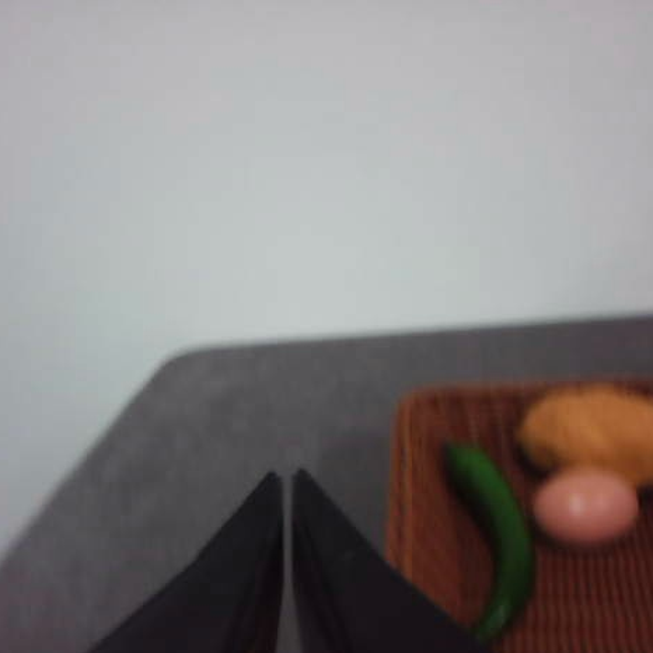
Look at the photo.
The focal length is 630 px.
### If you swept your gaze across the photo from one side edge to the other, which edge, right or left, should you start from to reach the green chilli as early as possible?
right

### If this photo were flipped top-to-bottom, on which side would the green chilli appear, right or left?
right

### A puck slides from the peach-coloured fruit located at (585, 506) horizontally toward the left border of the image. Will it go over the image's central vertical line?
yes

